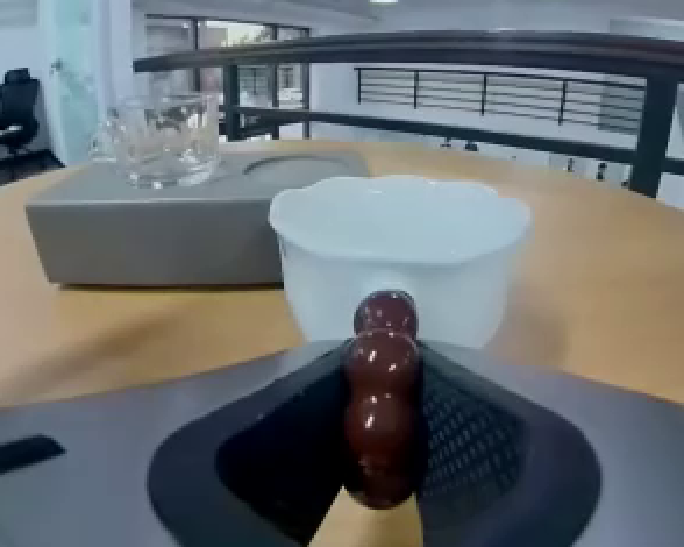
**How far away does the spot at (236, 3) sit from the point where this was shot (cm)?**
396.4 cm.

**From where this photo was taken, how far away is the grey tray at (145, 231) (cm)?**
21.2 cm.

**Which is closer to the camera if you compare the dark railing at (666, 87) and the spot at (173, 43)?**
The dark railing at (666, 87).

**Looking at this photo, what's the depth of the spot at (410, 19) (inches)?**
201.8 in.

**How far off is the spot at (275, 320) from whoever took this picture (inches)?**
8.7 in.

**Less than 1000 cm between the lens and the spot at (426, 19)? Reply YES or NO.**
YES.

